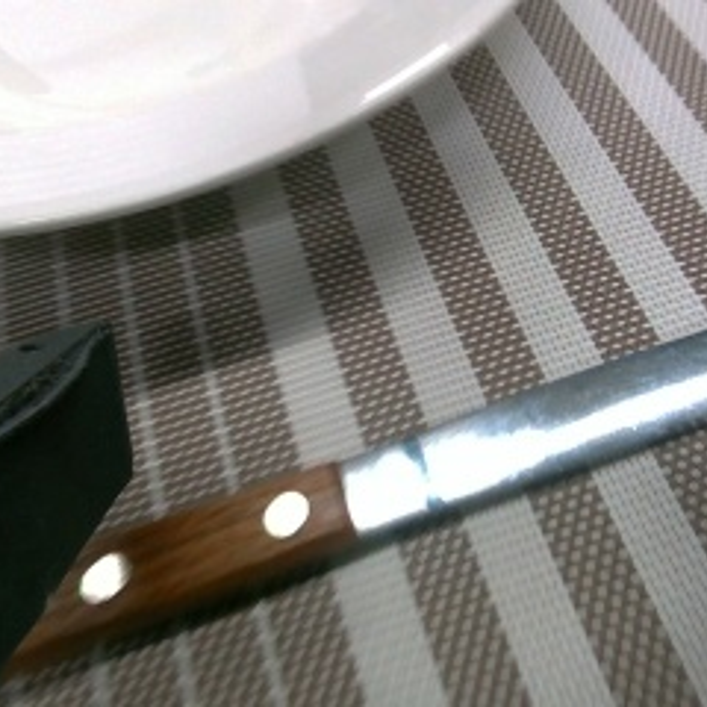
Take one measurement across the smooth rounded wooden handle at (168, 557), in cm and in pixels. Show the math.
Actual size ≈ 1.4 cm
Edge pixels: (155, 521), (187, 610)
Size in pixels = √((187 - 155)² + (610 - 521)²) = 95 px
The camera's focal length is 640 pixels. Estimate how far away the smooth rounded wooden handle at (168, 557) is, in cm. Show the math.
Distance from the camera = focal length · actual size / size in pixels = 640 · 1.4 / 95 = 9.4 cm
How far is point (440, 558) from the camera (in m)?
0.101
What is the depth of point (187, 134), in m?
0.103
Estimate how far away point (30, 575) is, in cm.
6.7
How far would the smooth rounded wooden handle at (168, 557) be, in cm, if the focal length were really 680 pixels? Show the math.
Distance from the camera = focal length · actual size / size in pixels = 680 · 1.4 / 95 = 10.0 cm
